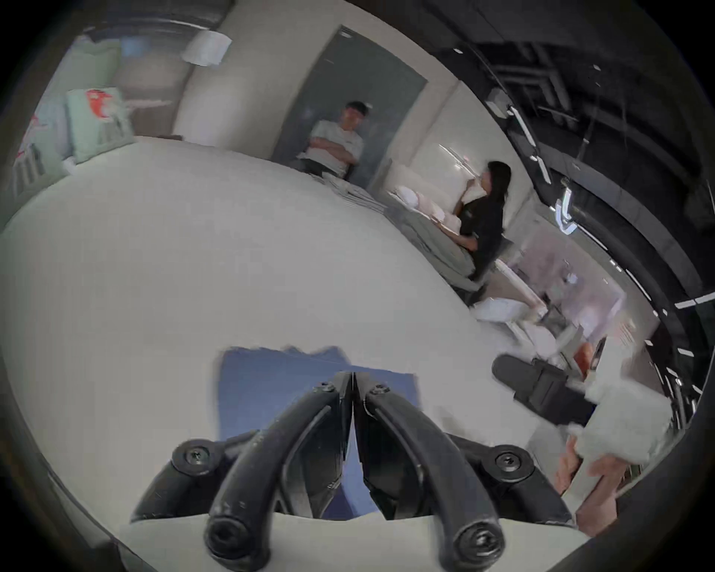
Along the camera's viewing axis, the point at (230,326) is 22.1 cm out.
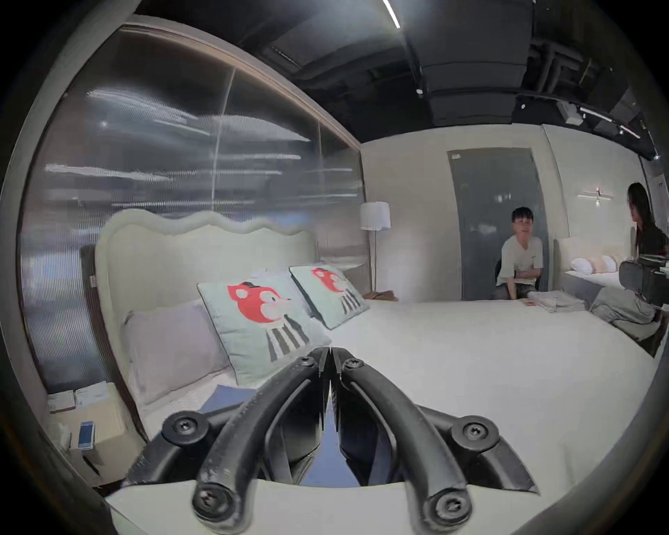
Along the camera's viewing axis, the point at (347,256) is 236.6 cm out.
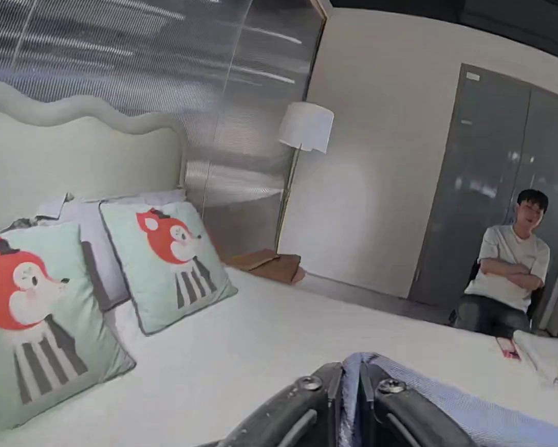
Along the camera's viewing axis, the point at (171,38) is 118.2 cm out.
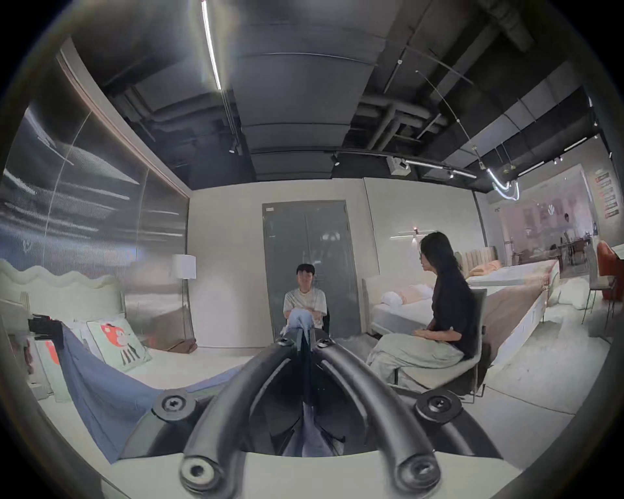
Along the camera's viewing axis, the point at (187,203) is 278.2 cm out.
